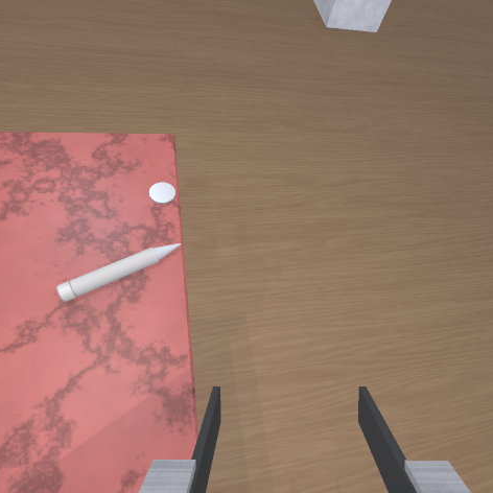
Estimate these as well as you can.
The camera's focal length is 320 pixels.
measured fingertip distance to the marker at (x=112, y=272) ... 168 millimetres
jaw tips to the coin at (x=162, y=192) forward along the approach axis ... 163 millimetres
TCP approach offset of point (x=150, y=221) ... 145 millimetres
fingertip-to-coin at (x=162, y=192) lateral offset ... 109 millimetres to the left
